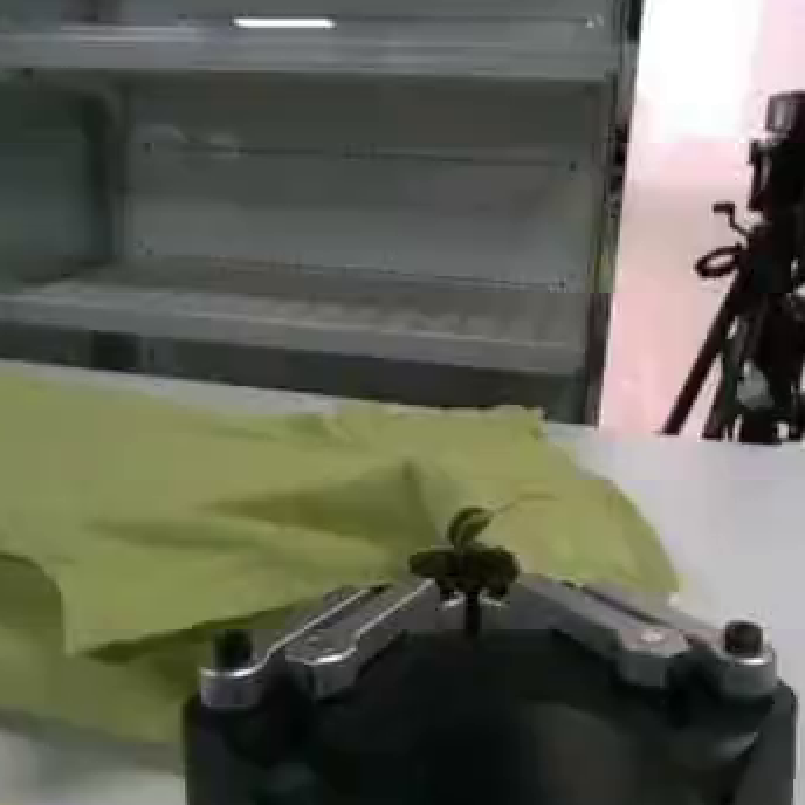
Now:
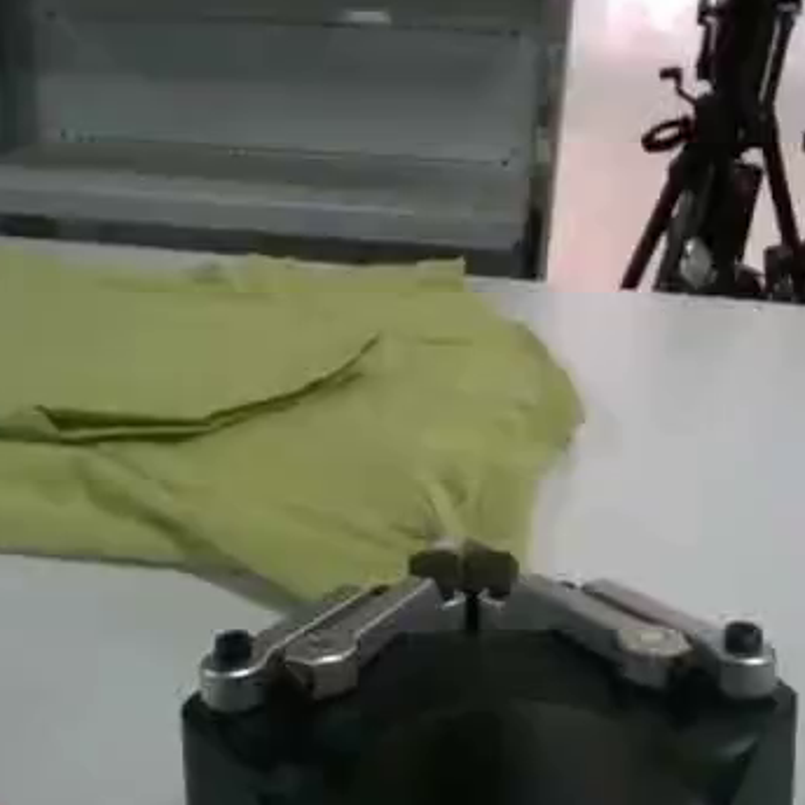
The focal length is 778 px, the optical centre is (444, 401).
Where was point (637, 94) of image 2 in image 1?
[691, 225]
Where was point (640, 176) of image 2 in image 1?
[691, 302]
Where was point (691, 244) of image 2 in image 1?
[747, 367]
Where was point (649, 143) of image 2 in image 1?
[702, 270]
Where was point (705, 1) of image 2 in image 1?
[756, 145]
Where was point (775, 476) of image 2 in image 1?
out of view
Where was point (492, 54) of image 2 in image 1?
[552, 186]
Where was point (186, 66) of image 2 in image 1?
[266, 194]
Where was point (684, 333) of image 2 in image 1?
[750, 485]
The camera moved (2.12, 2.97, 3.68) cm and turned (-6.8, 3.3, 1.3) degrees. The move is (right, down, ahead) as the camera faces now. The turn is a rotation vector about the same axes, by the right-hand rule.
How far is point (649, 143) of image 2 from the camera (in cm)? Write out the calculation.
Same point in image 1: (702, 270)
Lens distortion: small
Without the rotation = (702, 270) rotated by (6.8, -3.3, -1.3) degrees = (655, 170)
Shift in y = 170 - 143 = 27 px
Pixels from centre = 170 - 401 = -231 px
Depth = (focal length * move down - pixels from centre * move ahead) / shift = (778 * 2.97 - (-231) * 3.68) / 27 = (2310.66 - (-850.08)) / 27 = 3160.74 / 27 = 117.1 cm
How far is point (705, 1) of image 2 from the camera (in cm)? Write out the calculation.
Same point in image 1: (756, 145)
Lens distortion: small
Without the rotation = (756, 145) rotated by (6.8, -3.3, -1.3) degrees = (712, 38)
Shift in y = 38 - 1 = 37 px
Pixels from centre = 38 - 401 = -363 px
Depth = (focal length * move down - pixels from centre * move ahead) / shift = (778 * 2.97 - (-363) * 3.68) / 37 = (2310.66 - (-1335.84)) / 37 = 3646.5 / 37 = 98.6 cm
